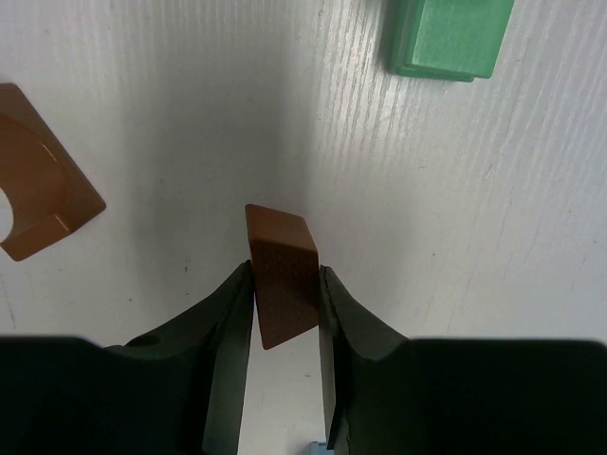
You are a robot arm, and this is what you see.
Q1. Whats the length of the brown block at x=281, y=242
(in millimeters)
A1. 50 millimetres

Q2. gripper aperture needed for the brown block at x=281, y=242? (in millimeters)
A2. 23 millimetres

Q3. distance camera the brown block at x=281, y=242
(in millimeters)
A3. 130 millimetres

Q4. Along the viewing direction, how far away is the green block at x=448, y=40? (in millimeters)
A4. 114 millimetres

